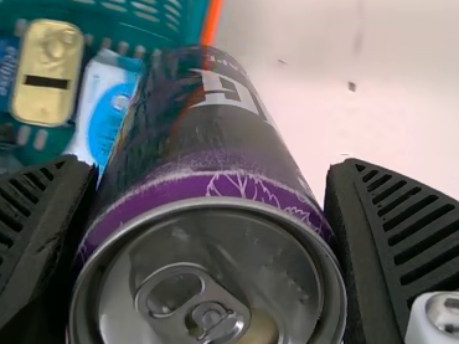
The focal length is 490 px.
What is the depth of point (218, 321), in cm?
9.4
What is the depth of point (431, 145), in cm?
37.8
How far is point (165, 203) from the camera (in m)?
0.09
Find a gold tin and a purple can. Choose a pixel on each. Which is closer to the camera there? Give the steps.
Gold tin: at (52, 45), depth ≈ 45.6 cm
Purple can: at (210, 308), depth ≈ 9.3 cm
Compare the depths: 9.3 < 45.6
Answer: purple can
